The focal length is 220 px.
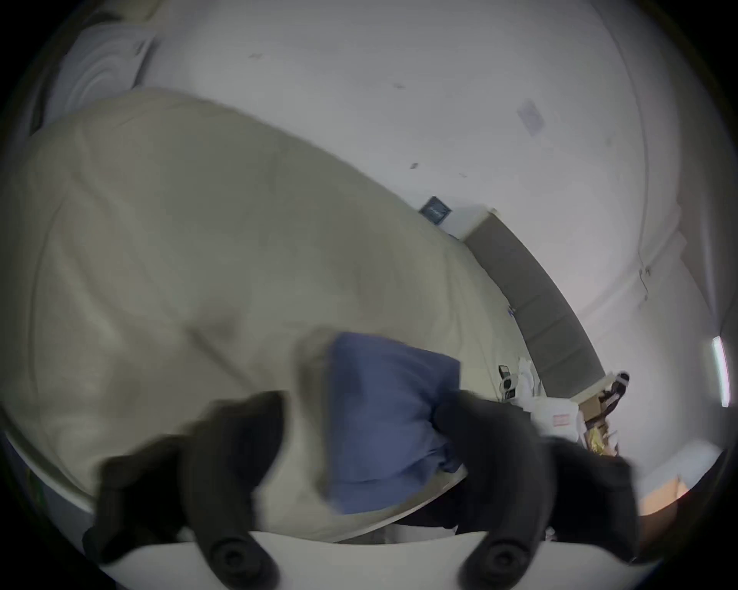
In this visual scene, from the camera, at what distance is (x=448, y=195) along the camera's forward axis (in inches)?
45.95

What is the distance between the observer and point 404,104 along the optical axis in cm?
76.1

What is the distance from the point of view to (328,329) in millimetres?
257

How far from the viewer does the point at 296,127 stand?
781mm

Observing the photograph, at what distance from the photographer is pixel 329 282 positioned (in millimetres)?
308

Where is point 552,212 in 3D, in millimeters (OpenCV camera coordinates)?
(1476, -668, 1269)

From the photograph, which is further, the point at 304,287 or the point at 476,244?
the point at 476,244

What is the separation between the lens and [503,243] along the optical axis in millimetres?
1126

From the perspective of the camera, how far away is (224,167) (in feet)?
0.990

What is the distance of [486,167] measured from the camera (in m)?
1.032

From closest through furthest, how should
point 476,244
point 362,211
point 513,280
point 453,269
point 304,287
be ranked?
point 304,287 → point 362,211 → point 453,269 → point 513,280 → point 476,244

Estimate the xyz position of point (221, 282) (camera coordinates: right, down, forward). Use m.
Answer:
(-0.155, -0.014, 0.196)

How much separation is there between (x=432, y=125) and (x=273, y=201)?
0.992m

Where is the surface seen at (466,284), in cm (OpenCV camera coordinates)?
(36.3, -4.1, 76.2)

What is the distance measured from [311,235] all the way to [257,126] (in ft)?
2.018

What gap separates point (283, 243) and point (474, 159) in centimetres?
123.2

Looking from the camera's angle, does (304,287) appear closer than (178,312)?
No

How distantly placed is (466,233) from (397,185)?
0.613m

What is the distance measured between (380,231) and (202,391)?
0.503 metres

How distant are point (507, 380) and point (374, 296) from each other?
0.490 m

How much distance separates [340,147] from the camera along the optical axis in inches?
35.25

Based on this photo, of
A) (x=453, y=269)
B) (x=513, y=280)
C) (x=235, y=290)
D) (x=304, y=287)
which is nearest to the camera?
(x=235, y=290)

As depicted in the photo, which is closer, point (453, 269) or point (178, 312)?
point (178, 312)
